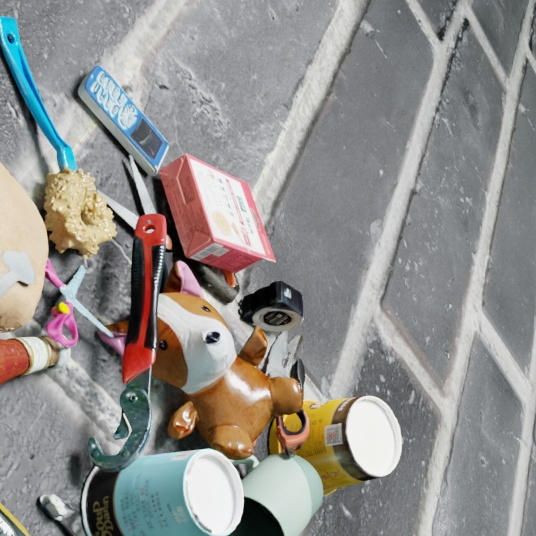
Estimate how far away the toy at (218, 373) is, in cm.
93.1
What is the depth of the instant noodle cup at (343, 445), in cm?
106.7
